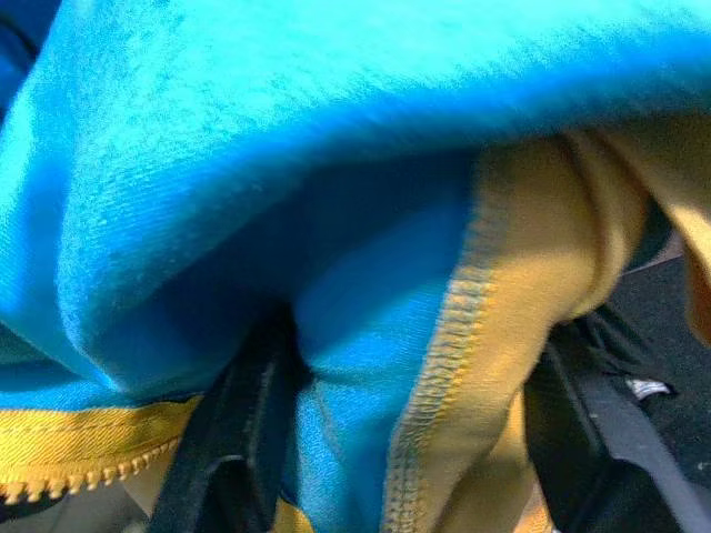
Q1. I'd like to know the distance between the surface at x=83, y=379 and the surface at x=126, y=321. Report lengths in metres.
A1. 0.035 m

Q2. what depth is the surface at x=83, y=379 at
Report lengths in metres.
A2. 0.092 m

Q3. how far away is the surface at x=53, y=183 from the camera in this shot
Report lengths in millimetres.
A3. 78 mm

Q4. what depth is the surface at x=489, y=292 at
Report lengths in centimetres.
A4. 6.4 cm

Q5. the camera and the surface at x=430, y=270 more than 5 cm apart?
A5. Yes

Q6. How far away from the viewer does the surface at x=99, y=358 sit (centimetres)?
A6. 7.1 cm

